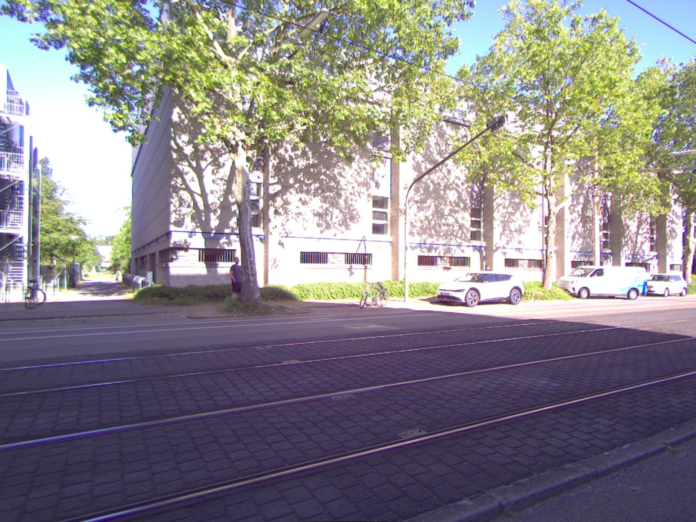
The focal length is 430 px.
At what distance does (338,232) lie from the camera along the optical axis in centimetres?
2265

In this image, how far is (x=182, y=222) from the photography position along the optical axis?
18.8 metres

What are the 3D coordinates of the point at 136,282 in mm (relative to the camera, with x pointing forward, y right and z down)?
(22276, -10932, 1089)

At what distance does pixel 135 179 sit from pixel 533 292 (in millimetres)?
31013

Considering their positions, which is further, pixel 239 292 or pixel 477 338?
pixel 239 292

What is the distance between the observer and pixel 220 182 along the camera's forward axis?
19.6 metres

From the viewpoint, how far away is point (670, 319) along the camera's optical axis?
11.2 metres

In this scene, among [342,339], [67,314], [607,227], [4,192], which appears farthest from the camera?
[607,227]

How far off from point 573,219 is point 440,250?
1397 cm

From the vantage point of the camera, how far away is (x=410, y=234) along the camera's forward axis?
25.2m

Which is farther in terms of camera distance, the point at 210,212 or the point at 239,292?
the point at 210,212

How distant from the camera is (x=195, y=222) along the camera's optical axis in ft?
62.5

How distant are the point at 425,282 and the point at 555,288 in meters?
7.03

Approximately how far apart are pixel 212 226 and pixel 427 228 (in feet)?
41.3

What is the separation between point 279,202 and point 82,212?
1202 inches

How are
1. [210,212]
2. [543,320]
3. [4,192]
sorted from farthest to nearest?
[4,192]
[210,212]
[543,320]

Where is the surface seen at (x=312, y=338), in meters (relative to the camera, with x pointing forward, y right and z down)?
(8.01, -0.67, 1.39)

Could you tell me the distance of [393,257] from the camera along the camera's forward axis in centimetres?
2399

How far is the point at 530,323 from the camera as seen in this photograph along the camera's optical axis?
1031cm

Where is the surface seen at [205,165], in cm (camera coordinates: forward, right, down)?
(1928, -636, -412)

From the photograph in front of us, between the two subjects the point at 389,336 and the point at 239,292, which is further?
the point at 239,292

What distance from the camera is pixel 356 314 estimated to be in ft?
44.9

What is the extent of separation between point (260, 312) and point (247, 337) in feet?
18.9
